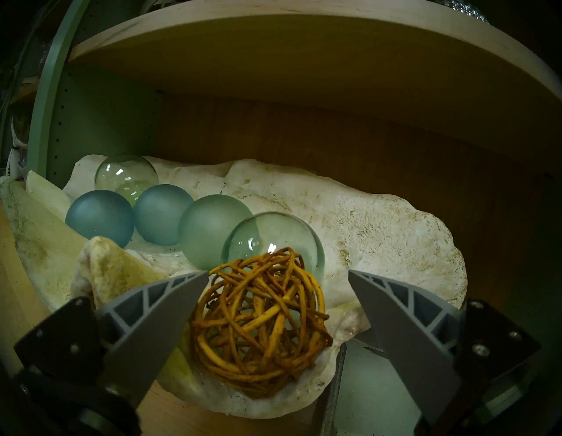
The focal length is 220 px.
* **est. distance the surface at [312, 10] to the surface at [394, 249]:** 21 cm.
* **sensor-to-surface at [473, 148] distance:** 31 cm.
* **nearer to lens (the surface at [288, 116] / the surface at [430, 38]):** The surface at [430, 38].
